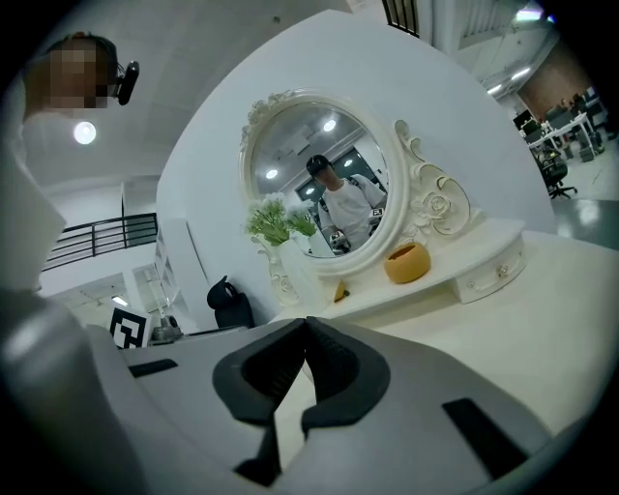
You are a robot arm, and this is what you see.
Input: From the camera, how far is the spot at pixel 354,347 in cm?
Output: 6.5 cm
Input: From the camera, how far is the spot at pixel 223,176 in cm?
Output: 74.4 cm
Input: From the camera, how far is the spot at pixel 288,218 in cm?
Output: 54.0 cm
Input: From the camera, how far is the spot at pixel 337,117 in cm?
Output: 37.2 cm
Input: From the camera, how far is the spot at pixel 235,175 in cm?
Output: 68.3 cm
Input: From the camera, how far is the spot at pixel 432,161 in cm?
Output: 25.7 cm
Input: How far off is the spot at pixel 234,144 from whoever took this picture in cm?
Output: 66.2 cm
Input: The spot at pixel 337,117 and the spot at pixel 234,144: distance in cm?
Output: 59.8 cm
